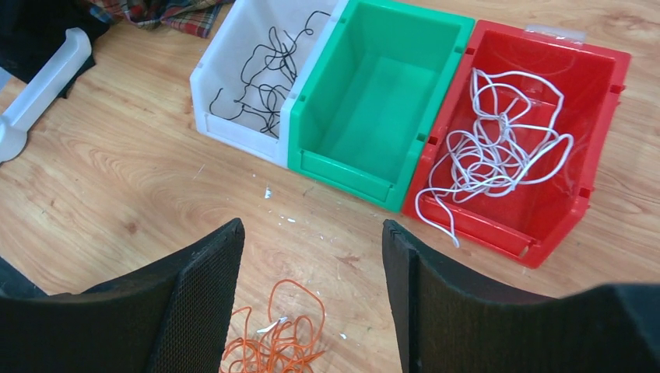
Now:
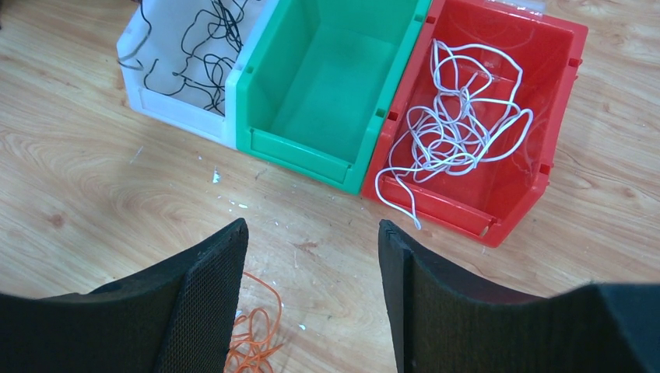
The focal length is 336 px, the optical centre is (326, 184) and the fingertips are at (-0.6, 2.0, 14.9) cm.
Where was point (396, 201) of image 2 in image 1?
[435, 220]
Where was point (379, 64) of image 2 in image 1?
[421, 90]
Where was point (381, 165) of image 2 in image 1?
[422, 185]
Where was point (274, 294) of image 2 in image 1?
[319, 304]
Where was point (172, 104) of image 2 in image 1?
[232, 127]
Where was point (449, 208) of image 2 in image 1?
[488, 228]
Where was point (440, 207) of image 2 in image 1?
[479, 227]
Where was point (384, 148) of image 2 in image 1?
[425, 169]
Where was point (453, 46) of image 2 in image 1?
[493, 73]
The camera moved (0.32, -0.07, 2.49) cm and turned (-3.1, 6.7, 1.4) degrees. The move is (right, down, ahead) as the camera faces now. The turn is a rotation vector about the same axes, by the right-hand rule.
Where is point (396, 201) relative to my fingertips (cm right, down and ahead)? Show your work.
Same point in image 1: (435, 220)
Lens distortion: small
With the camera's turn undone = (435, 220) rotated by (3.1, -6.7, -1.4) degrees = (393, 199)
Shift in x = 393 − 396 = -3 px, too small to triangulate
Estimated depth ≈ 27.8 cm
Right of the camera = (x − centre x) × depth ÷ focal length = (396 − 326) × 27.8 ÷ 336 = 5.8 cm
Down from the camera = (y − centre y) × depth ÷ focal length = (201 − 184) × 27.8 ÷ 336 = 1.4 cm
From the fingertips = (right, down, depth) − fingertips = (5.8, 1.4, 27.8) − (-0.6, 2.0, 14.9) = (6.4, -0.6, 12.9) cm
If I closed now, would that point be between the fingertips? no
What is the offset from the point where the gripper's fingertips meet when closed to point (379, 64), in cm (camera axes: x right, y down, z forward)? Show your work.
Same point in image 1: (421, 90)
Lens distortion: small
With the camera's turn undone = (421, 90) rotated by (3.1, -6.7, -1.4) degrees = (378, 71)
Shift in y = 71 − 64 = 7 px, too small to triangulate
Estimated depth ≈ 34.6 cm
Right of the camera = (x − centre x) × depth ÷ focal length = (379 − 326) × 34.6 ÷ 336 = 5.5 cm
Down from the camera = (y − centre y) × depth ÷ focal length = (64 − 184) × 34.6 ÷ 336 = -12.4 cm
From the fingertips = (right, down, depth) − fingertips = (5.5, -12.4, 34.6) − (-0.6, 2.0, 14.9) = (6.1, -14.4, 19.7) cm
If I closed now, would that point be between the fingertips? no
